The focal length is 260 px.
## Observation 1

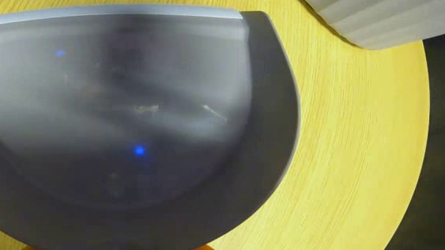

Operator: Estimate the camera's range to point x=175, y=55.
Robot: 6.1 inches
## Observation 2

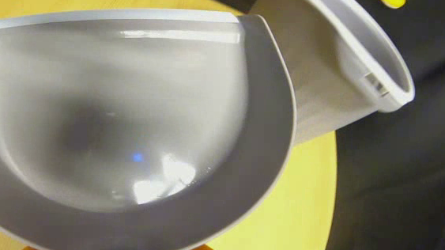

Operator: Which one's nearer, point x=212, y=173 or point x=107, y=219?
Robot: point x=107, y=219
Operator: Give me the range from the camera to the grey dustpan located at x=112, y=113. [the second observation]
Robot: 5.7 inches
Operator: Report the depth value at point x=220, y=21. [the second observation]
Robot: 6.4 inches
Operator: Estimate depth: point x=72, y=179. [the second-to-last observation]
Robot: 4.9 inches
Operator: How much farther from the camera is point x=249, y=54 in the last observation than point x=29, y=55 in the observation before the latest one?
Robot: 2.4 inches
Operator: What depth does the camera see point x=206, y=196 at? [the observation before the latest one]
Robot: 5.7 inches
